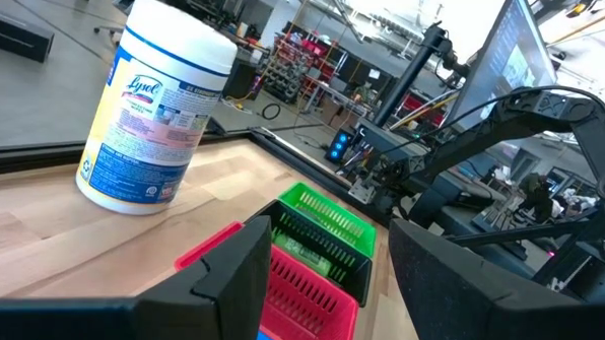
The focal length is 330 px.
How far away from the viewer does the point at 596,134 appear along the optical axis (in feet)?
1.48

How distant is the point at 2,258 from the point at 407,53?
5006 millimetres

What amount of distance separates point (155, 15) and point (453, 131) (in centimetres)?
59.5

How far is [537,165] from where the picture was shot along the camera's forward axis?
387.4cm

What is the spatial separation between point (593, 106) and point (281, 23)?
4.63 m

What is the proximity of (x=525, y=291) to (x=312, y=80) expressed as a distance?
14.807 ft

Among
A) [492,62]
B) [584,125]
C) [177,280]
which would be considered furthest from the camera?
[492,62]

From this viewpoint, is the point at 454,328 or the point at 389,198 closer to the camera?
the point at 454,328

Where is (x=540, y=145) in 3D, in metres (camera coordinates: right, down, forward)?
(2.872, -0.294, 3.942)

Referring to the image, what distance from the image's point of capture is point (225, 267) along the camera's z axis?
0.07 meters

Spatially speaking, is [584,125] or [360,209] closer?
[584,125]

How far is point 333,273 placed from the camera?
16.17 inches

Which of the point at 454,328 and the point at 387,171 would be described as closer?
the point at 454,328

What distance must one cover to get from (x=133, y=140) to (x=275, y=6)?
4.80 metres

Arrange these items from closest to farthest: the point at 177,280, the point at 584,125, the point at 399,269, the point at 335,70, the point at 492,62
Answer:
the point at 177,280 → the point at 399,269 → the point at 584,125 → the point at 492,62 → the point at 335,70

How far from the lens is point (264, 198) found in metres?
0.50

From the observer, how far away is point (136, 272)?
0.27m

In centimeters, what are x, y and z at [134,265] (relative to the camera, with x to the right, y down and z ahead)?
(-14.2, 8.1, 27.5)

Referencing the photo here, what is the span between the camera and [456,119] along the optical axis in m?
0.64

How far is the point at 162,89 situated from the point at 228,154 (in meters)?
0.28

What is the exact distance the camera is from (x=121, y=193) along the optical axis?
1.023 ft

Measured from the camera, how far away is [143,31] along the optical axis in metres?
0.27

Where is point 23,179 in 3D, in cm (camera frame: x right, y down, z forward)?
(-25.6, 0.8, 29.7)
